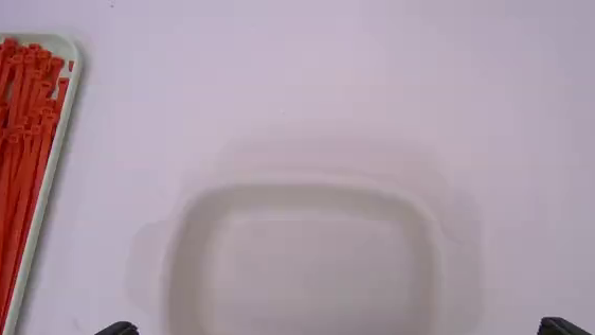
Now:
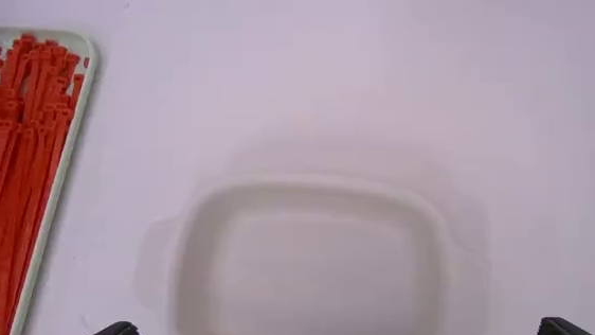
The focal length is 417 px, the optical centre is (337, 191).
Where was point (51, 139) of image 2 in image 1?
[37, 144]
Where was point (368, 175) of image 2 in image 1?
[358, 172]
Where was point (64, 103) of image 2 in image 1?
[49, 107]
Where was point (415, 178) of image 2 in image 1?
[405, 174]
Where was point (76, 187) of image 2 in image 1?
[65, 191]
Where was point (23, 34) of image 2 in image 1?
[6, 38]
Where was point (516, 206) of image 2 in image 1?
[505, 199]
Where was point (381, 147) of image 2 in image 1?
[370, 144]
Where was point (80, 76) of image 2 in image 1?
[65, 80]
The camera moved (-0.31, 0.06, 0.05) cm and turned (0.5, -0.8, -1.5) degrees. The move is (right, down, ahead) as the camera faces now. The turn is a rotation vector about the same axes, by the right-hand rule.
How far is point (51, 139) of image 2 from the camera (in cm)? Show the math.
In image 1: (37, 144)
Lens distortion: small
With the camera's turn undone = (37, 144) rotated by (-0.5, 0.8, 1.5) degrees = (47, 140)
Parallax in x = 47 - 51 = -4 px, too small to triangulate
Depth by eye ≈ 34.3 cm
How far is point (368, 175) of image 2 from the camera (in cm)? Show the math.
In image 1: (358, 172)
Lens distortion: small
With the camera's turn undone = (358, 172) rotated by (-0.5, 0.8, 1.5) degrees = (364, 176)
Parallax in x = 364 - 368 = -4 px, too small to triangulate
Depth by eye ≈ 33.9 cm
